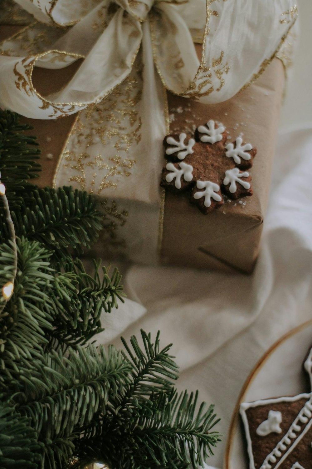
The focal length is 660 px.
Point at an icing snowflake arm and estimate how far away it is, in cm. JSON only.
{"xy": [207, 195], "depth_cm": 50.6}
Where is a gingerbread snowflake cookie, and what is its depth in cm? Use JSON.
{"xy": [208, 166], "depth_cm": 51.8}
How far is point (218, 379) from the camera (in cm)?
56.2
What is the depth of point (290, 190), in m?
0.631
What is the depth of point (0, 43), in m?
0.562
